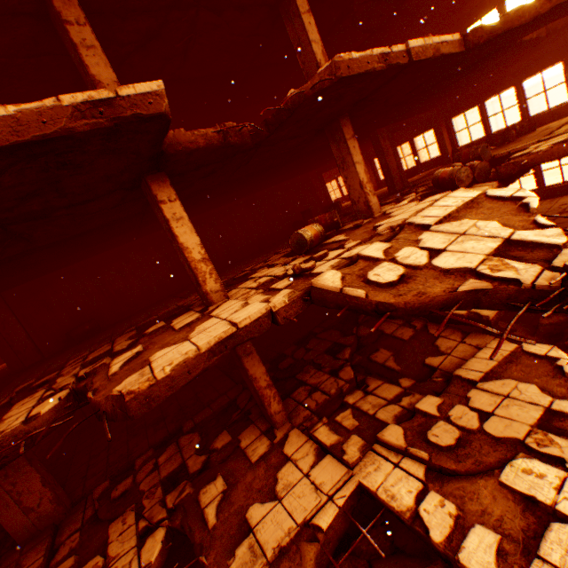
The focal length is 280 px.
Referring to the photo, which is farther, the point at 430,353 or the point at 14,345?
the point at 14,345

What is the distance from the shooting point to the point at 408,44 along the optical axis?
548 cm

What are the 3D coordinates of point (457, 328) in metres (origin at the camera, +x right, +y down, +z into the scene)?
(4.67, 1.21, 7.65)

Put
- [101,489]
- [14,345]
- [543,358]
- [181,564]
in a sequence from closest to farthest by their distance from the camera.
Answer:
[543,358] < [101,489] < [181,564] < [14,345]

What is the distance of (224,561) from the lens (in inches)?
165

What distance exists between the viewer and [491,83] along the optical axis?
12.1m

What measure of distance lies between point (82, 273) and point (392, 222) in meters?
11.2

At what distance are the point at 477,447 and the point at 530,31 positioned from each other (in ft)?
31.0

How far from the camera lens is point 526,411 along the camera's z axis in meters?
4.52

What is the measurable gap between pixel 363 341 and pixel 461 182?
502 centimetres

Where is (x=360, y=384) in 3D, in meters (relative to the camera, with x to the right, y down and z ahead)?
(1.86, 2.44, 6.88)

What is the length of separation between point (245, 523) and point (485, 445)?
156 inches

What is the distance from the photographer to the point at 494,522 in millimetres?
3344

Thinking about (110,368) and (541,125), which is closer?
(110,368)

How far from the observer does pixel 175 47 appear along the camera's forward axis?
6.80 meters

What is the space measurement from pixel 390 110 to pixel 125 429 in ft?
44.2

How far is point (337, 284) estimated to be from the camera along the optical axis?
388 centimetres

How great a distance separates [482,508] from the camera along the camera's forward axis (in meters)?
3.51

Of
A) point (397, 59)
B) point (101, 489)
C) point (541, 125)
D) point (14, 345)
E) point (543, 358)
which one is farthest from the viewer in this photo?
point (541, 125)

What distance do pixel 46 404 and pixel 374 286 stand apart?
16.5ft

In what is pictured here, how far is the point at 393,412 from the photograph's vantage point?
551 cm

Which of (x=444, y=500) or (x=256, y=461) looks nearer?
(x=444, y=500)

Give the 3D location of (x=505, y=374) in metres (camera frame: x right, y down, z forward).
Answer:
(4.41, 1.81, 5.66)
